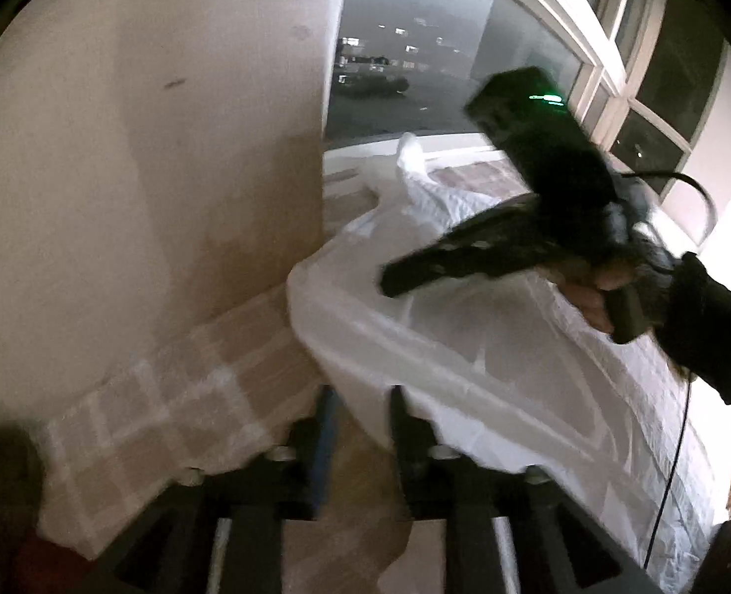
Q: Camera distance of the spot at pixel (601, 406)? Measure in cm. A rough figure will do. Use a full sentence.
A: The depth of the spot at pixel (601, 406) is 16 centimeters.
Q: Of the spot at pixel (207, 388) and the spot at pixel (517, 78), which is a longer way from the camera? Use a full sentence.
A: Out of the spot at pixel (207, 388) and the spot at pixel (517, 78), the one further from the camera is the spot at pixel (207, 388).
Q: I'm trying to tell which is farther from the camera, the spot at pixel (361, 190) or the spot at pixel (235, 368). Use a full sentence.
A: Of the spot at pixel (361, 190) and the spot at pixel (235, 368), the one farther from the camera is the spot at pixel (361, 190).
